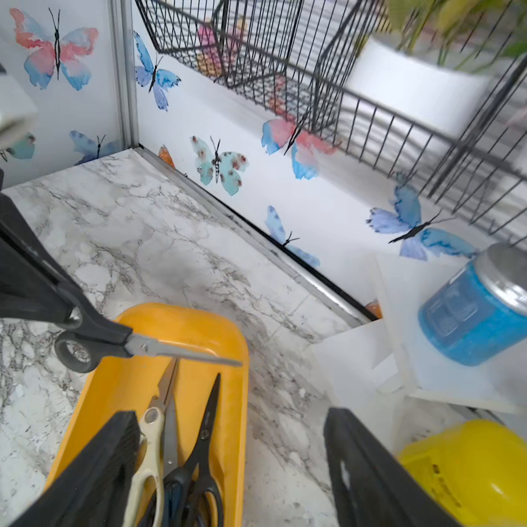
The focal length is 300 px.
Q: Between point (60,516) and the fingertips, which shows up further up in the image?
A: The fingertips.
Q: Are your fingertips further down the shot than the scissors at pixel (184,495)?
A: No.
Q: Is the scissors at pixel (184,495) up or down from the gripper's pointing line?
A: Down.
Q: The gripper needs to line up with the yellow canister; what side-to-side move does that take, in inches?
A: Right by 8 in.
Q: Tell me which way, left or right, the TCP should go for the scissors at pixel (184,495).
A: Left.
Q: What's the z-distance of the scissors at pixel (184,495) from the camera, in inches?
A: About 11 in.
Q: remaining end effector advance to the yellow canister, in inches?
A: About 3 in.
